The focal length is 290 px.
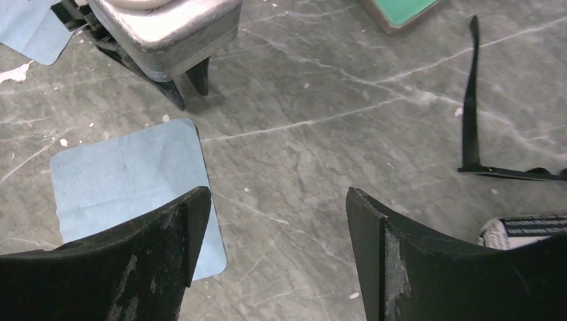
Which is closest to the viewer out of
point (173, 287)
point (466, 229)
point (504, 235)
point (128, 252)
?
point (128, 252)

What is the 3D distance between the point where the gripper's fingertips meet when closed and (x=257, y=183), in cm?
11.0

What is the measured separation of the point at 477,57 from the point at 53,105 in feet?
1.30

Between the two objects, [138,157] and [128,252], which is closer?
[128,252]

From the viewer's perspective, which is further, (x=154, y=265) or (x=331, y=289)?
(x=331, y=289)

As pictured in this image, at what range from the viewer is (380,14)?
0.26 metres

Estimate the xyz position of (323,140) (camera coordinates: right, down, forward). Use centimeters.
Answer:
(3.1, -1.7, 26.1)

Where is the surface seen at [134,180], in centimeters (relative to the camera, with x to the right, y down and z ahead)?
(-13.8, 1.9, 25.7)

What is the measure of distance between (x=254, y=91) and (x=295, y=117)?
0.04 m

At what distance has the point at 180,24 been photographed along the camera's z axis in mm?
91

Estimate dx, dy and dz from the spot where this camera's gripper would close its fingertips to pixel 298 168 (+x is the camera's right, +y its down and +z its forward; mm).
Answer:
(14, -10, 109)

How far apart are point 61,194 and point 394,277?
290 millimetres

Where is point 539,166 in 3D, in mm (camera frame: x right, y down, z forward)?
(225, 7, 257)

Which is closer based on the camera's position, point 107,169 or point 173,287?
point 173,287

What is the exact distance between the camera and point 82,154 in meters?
0.26

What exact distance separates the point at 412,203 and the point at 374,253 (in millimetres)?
173

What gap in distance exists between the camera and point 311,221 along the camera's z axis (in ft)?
0.83

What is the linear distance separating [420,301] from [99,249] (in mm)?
78

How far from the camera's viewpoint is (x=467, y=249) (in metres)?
0.07

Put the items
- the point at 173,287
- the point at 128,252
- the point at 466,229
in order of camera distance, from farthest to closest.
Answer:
the point at 466,229 > the point at 173,287 > the point at 128,252

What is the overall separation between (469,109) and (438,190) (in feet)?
0.25

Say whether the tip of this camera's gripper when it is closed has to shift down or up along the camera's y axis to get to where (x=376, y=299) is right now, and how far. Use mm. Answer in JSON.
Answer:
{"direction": "down", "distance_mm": 29}

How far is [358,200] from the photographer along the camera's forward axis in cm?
12.4

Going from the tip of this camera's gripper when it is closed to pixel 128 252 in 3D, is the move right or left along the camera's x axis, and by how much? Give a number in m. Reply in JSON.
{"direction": "left", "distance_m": 0.036}

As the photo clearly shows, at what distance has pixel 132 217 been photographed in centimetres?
25.4

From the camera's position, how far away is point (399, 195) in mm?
255

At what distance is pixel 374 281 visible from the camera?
0.10 m
